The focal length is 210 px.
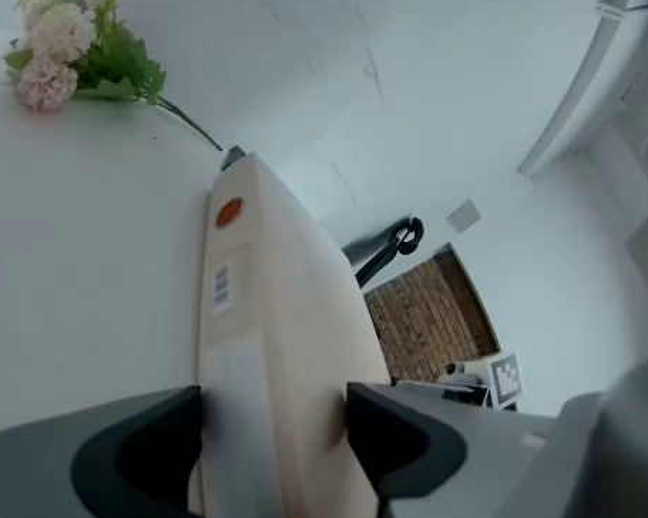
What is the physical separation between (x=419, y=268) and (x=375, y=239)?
2.527 ft

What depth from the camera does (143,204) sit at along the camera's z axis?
0.393ft

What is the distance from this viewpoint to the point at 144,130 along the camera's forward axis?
0.151 metres

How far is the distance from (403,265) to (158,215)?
172.8 cm

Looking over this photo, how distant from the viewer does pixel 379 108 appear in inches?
16.43

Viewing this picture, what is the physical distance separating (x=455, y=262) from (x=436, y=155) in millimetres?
1255

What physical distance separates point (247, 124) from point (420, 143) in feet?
1.659

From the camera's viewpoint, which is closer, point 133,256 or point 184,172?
point 133,256

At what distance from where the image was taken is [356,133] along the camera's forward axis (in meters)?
0.453

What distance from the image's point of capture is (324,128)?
15.85 inches

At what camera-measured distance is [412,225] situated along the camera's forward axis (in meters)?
1.139

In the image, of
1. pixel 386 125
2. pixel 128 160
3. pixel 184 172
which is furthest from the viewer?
pixel 386 125

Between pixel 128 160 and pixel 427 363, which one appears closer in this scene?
pixel 128 160

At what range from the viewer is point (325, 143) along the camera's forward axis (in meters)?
0.439

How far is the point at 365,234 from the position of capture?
107.9cm

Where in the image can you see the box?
(267, 352)

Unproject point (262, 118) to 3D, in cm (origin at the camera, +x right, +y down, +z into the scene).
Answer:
(-9.2, -23.8, 32.0)

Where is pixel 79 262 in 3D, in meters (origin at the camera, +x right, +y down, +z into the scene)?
(-0.118, -0.002, 0.064)
